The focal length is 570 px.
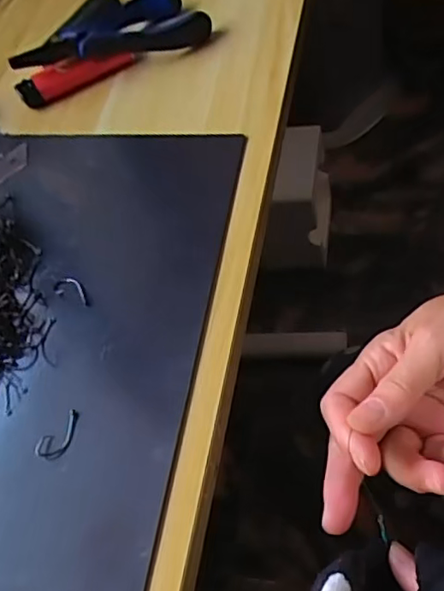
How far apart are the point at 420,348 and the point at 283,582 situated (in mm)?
840

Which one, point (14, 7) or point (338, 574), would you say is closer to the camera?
point (338, 574)

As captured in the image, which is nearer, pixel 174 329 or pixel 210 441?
pixel 210 441

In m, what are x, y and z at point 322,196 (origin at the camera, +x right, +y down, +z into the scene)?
(0.236, -0.218, 1.322)

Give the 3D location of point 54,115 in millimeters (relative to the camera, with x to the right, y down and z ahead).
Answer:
(-100, -108, 416)

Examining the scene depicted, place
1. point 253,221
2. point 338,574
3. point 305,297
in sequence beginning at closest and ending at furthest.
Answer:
point 338,574
point 253,221
point 305,297

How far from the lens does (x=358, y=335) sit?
4.110 ft

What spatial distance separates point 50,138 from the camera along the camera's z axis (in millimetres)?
409

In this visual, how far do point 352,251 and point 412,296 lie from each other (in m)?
0.22

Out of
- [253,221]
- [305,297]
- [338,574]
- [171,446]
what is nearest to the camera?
[338,574]

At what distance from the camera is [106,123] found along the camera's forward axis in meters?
0.40

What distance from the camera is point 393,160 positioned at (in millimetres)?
1509

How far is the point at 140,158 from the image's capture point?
38.4cm

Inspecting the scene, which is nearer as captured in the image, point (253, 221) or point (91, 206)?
point (253, 221)

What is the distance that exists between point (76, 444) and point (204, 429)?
0.06 metres

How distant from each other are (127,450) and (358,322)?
1.05 metres

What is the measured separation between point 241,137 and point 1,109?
0.536 feet

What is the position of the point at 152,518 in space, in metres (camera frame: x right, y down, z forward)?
(-0.029, 0.098, 0.243)

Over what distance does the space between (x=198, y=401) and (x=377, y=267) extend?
1071mm

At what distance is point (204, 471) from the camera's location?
0.843 ft

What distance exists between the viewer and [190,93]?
40.1 cm

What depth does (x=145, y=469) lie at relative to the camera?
256 mm

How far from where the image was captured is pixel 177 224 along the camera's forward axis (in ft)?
1.11
